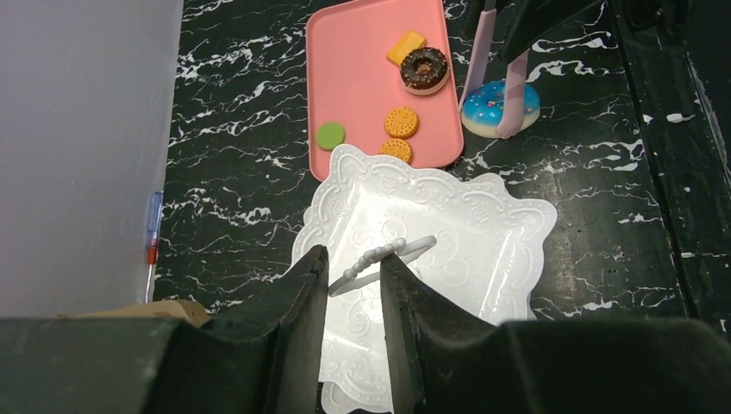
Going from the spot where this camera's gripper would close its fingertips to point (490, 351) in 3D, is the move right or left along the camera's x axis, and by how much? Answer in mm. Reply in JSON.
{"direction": "right", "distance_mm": 16}

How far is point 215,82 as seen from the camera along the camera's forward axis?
65.4 centimetres

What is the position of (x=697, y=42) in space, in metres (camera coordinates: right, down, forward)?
(0.423, -0.209, 0.460)

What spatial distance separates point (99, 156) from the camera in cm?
54.9

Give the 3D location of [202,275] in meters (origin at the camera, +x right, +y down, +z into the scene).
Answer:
(-0.239, 0.099, 0.566)

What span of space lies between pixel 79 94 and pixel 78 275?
0.257 meters

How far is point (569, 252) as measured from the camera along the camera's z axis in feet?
1.451

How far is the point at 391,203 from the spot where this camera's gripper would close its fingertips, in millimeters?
107

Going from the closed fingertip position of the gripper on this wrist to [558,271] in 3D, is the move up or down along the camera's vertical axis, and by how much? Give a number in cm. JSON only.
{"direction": "down", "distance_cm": 5.4}

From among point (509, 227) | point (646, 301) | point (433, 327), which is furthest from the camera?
point (646, 301)

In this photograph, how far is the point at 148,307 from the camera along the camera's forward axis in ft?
1.150

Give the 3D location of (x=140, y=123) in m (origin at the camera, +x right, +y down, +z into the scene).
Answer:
(-0.365, -0.146, 0.620)

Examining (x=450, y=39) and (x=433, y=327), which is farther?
(x=450, y=39)

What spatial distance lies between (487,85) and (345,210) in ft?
0.625

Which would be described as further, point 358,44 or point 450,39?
point 358,44

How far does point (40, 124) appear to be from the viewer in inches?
18.83

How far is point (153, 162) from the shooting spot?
24.84 inches

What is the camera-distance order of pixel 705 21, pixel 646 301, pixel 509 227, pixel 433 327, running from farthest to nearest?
pixel 705 21
pixel 646 301
pixel 509 227
pixel 433 327

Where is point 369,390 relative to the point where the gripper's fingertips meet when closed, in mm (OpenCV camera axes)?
(9, 86, 65)

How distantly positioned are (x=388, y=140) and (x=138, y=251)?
433 millimetres

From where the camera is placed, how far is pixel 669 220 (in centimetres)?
42.3

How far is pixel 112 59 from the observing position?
0.583 metres

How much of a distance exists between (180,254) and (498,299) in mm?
520

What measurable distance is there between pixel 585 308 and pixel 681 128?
0.810 feet

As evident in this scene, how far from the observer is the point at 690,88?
1.477 ft

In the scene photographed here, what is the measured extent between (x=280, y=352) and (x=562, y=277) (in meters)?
0.457

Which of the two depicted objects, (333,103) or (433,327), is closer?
(433,327)
